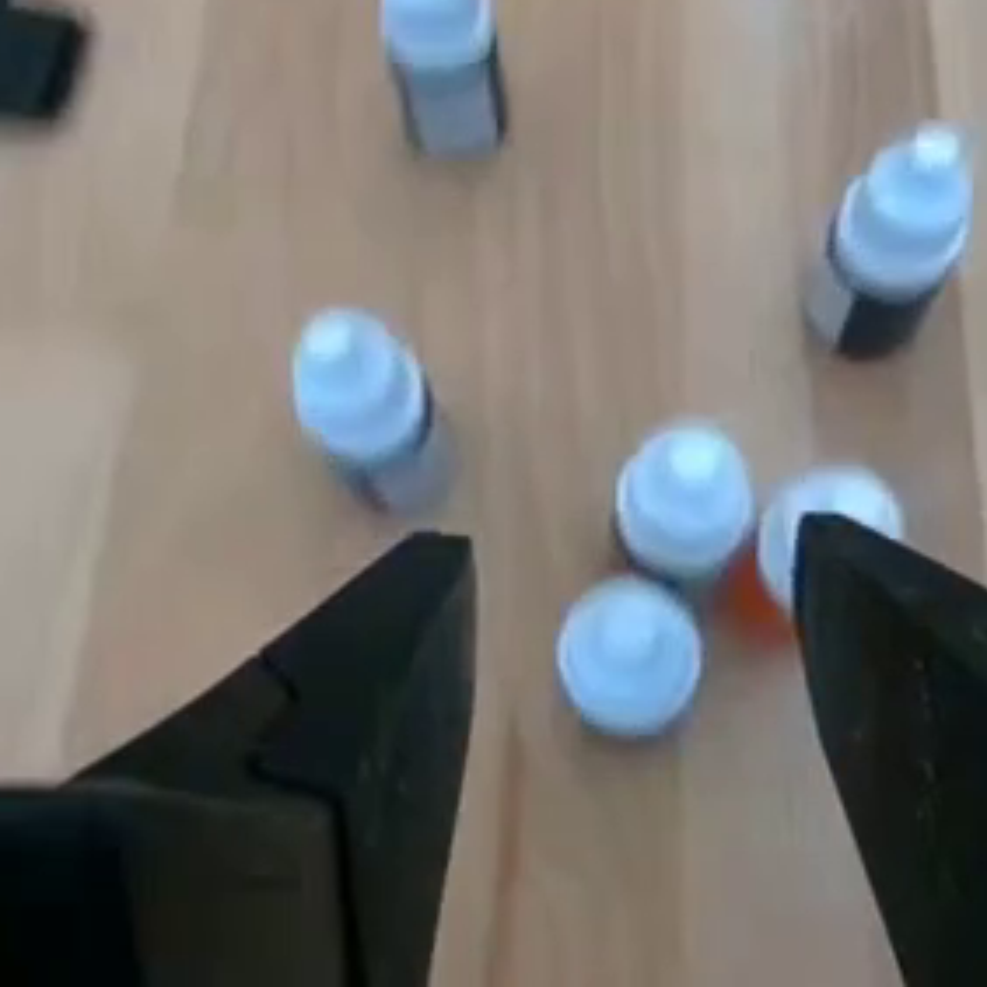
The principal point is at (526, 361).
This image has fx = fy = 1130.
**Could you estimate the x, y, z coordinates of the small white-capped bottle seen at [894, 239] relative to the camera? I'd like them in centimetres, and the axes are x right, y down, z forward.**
(5.0, -1.7, 15.7)

